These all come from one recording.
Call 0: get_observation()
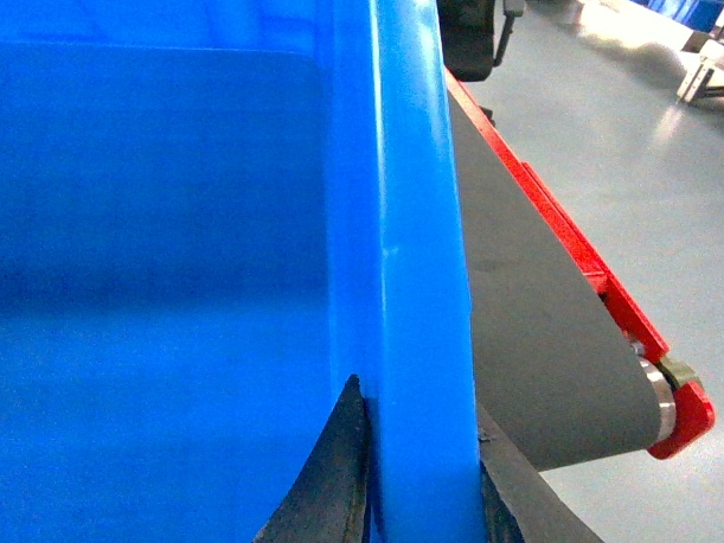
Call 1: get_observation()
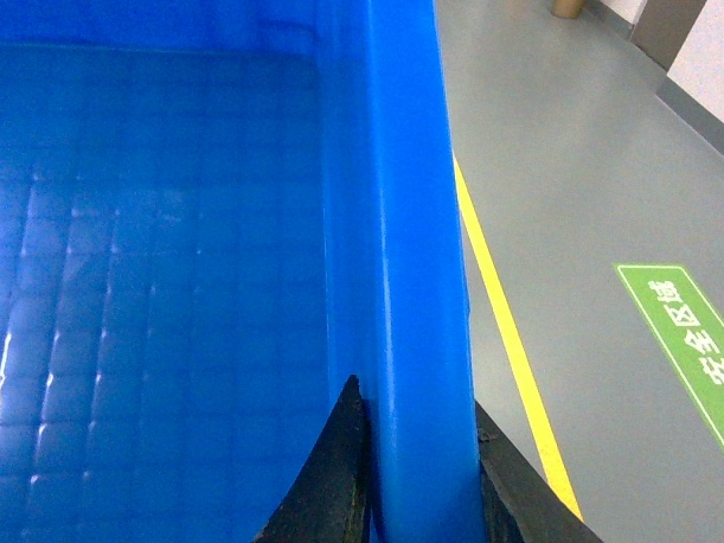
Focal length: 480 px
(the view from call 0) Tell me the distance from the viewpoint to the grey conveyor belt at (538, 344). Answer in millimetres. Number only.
446

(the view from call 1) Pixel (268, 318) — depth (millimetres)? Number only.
235

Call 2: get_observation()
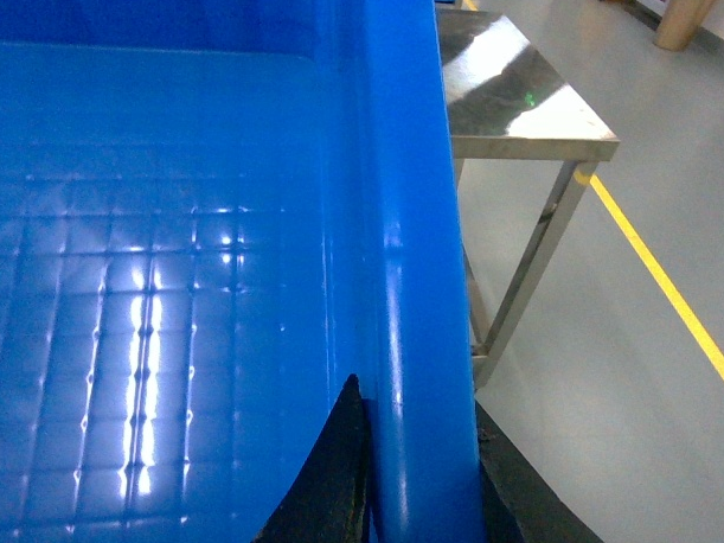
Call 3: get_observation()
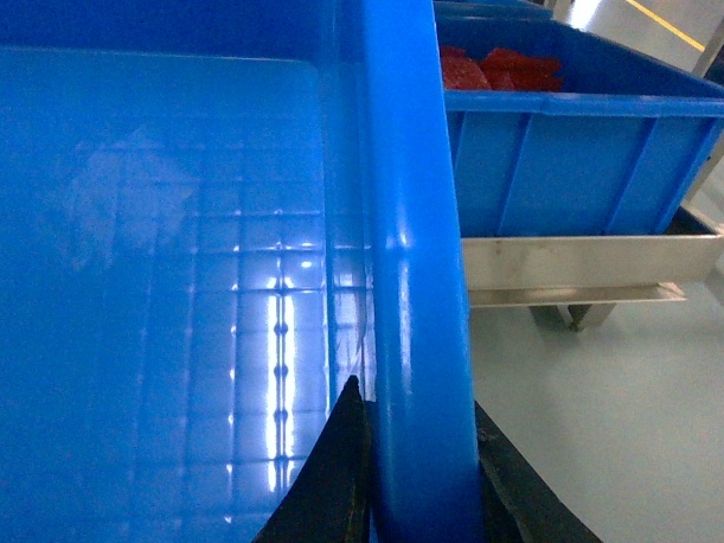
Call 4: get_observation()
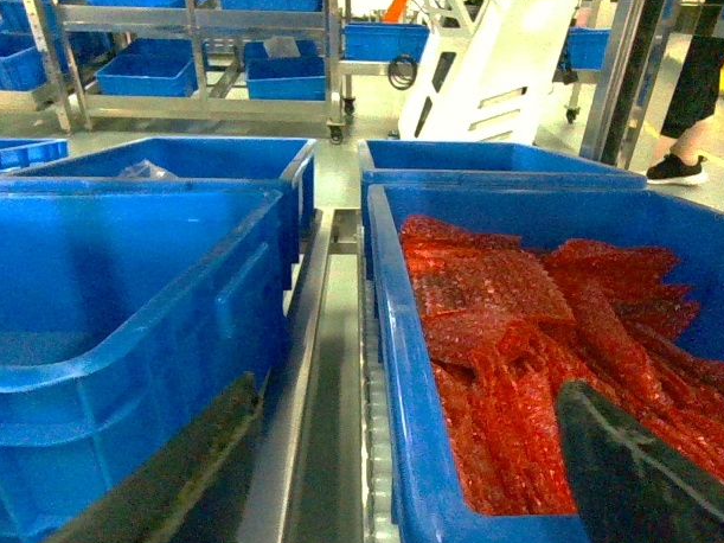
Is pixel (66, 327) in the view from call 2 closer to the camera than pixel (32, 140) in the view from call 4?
yes

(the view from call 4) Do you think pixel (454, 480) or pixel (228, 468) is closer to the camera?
pixel (228, 468)

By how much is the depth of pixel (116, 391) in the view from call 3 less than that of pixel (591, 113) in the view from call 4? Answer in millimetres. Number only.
628

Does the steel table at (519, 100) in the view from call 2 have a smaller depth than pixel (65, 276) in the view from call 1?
no

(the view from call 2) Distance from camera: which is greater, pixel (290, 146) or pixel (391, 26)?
pixel (290, 146)

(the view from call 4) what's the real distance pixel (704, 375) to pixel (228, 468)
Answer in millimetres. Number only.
418

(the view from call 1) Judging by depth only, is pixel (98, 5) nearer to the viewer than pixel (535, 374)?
yes

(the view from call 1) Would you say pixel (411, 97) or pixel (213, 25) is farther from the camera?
pixel (213, 25)

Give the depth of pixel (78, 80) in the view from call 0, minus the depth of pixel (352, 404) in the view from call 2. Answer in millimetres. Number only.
181

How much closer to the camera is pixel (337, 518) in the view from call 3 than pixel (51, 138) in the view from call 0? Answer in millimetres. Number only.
191

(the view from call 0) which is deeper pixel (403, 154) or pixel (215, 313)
pixel (215, 313)

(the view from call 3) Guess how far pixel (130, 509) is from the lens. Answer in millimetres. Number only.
201

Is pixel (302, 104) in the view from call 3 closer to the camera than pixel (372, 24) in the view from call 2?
no

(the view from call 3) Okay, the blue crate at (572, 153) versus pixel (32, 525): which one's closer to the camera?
pixel (32, 525)

